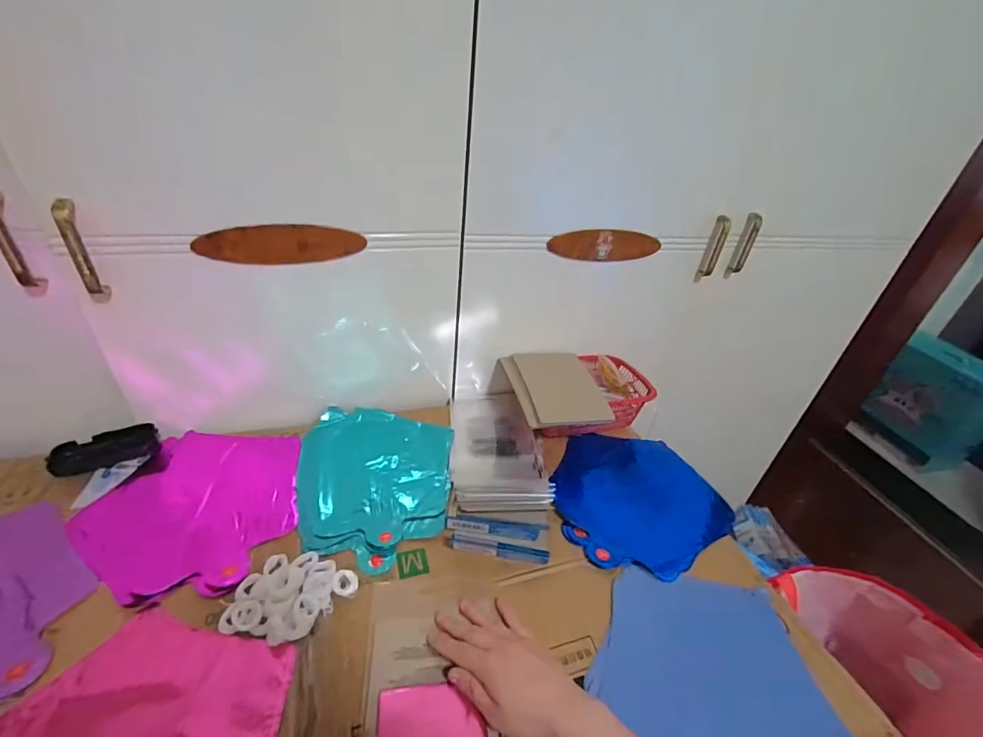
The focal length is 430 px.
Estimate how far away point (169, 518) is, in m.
0.53
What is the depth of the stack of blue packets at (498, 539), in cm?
51.0
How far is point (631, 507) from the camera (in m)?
0.60
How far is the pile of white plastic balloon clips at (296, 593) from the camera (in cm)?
43.4
